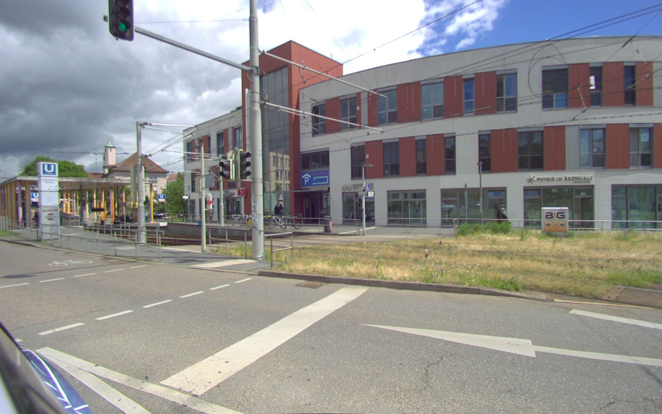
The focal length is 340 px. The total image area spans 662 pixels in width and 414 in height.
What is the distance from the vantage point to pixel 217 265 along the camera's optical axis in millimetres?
9691

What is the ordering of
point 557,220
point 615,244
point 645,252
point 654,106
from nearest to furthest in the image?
1. point 645,252
2. point 615,244
3. point 557,220
4. point 654,106

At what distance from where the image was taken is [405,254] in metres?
11.3

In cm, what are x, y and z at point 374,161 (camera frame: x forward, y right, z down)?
(2729, 386, -341)

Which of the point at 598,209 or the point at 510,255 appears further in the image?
the point at 598,209

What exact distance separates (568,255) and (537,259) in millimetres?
1611

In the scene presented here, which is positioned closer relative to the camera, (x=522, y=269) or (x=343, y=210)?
(x=522, y=269)

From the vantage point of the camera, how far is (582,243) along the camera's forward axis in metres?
13.8

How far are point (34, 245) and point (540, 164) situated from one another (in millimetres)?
29421

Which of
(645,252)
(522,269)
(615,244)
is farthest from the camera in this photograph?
(615,244)

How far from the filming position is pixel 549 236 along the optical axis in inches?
616

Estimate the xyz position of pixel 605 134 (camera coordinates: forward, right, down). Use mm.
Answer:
(22651, 18407, -4581)

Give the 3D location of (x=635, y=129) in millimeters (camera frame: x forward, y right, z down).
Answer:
(23110, 20800, -4965)

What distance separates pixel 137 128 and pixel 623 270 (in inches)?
756

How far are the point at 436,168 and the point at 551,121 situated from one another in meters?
7.89

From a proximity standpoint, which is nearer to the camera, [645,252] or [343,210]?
[645,252]

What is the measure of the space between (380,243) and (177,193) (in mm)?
61084

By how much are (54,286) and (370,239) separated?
1345cm

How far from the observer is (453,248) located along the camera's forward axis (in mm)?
13120

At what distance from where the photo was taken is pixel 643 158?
74.2ft

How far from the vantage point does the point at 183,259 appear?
10.9 meters

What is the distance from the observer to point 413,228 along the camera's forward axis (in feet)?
81.5

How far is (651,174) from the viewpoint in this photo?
73.5 ft
